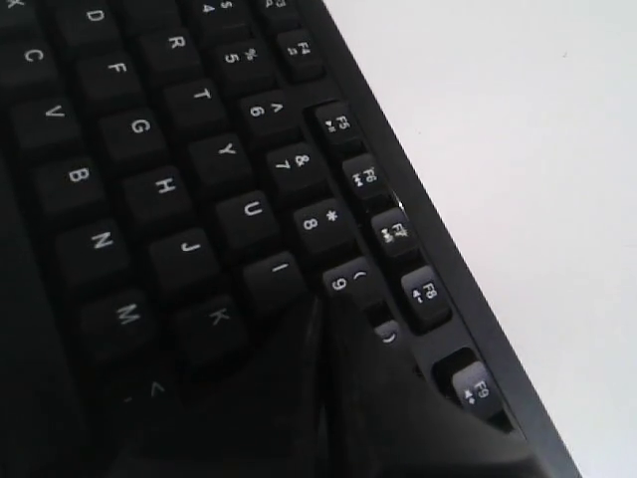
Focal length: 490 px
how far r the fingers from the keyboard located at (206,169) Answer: Approximately 5.9cm.
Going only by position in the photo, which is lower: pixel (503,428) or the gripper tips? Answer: Pixel (503,428).
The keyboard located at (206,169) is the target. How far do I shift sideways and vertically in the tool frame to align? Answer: 3.2cm to the left / 3.9cm up.
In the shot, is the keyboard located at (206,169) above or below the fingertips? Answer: Above.
